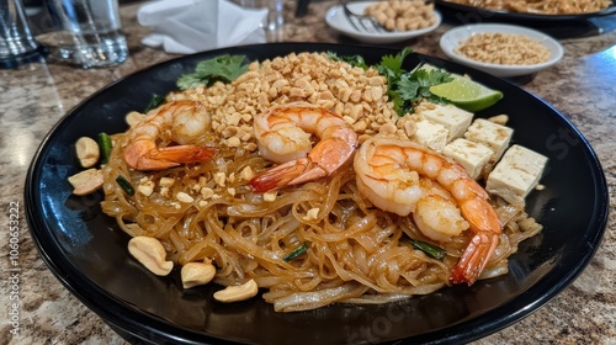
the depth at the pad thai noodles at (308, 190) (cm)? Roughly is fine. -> 32 centimeters
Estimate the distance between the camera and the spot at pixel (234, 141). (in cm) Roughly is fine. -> 34 centimeters
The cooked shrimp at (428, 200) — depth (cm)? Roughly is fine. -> 30 centimeters
